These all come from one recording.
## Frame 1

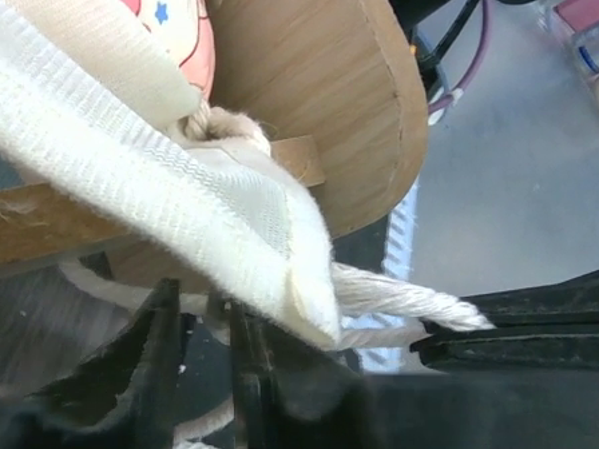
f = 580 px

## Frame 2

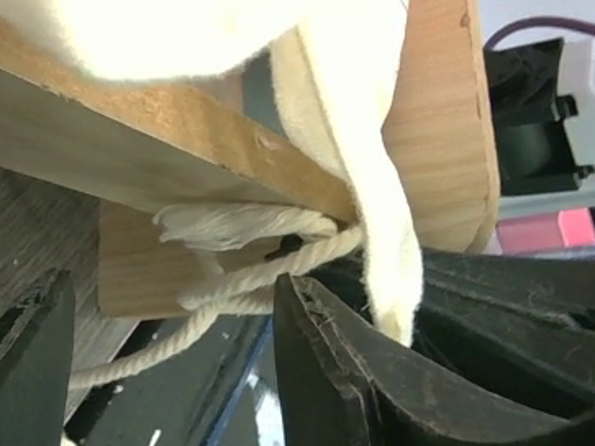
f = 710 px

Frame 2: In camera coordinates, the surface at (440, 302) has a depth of 17.8 centimetres.
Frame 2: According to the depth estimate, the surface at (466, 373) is 18.1 centimetres from the camera.
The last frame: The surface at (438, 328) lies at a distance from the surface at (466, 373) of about 1.3 centimetres.
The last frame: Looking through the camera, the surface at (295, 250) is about 18.0 centimetres away.
